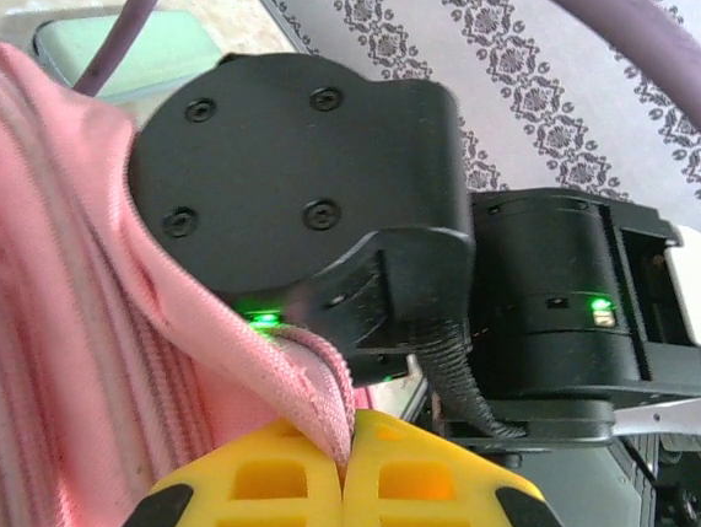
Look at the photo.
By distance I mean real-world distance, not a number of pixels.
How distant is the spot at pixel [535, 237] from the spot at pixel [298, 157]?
About 3.6 in.
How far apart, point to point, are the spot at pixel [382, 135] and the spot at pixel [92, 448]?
About 3.5 in.
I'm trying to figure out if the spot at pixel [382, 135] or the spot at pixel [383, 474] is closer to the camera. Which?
The spot at pixel [383, 474].
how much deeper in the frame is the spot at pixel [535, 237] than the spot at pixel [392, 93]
About 2.2 in.
